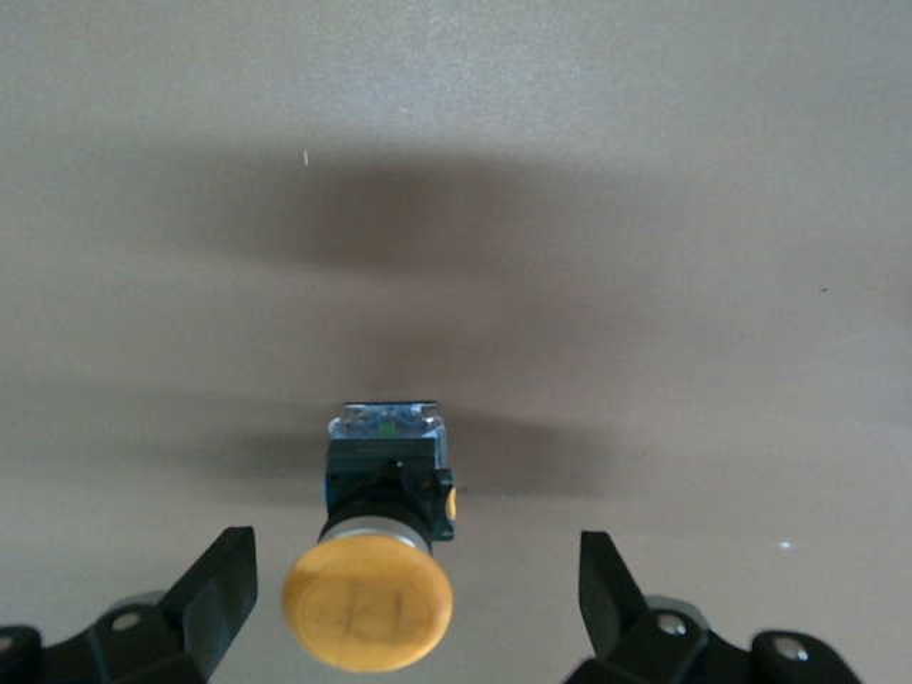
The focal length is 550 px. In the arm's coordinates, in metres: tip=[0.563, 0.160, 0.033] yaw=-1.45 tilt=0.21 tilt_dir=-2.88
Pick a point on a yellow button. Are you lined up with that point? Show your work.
Yellow button: at (368, 606)
Where the gripper would land: (423, 544)
Error right in the picture ≈ -0.010 m
Error up in the picture ≈ 0.014 m (measured in the arm's xy plane; from this camera angle, the point appears below the landing spot)
Picture right, in the arm's axes = (cos(yaw), sin(yaw)) = (cos(-1.45), sin(-1.45)) = (0.121, -0.993)
Picture up, in the arm's axes = (-sin(yaw), cos(yaw)) = (0.993, 0.121)
Move = error right × picture right + error up × picture up = -0.010 × (0.121, -0.993) + 0.014 × (0.993, 0.121) = (0.013, 0.012) m
Goal = tip + move = (0.563, 0.160) + (0.013, 0.012) = (0.576, 0.172) m
Length of the move = √(0.013² + 0.012²) = 0.018 m
Lined up (within 0.02 m)? 0.018 < 0.02, so yes
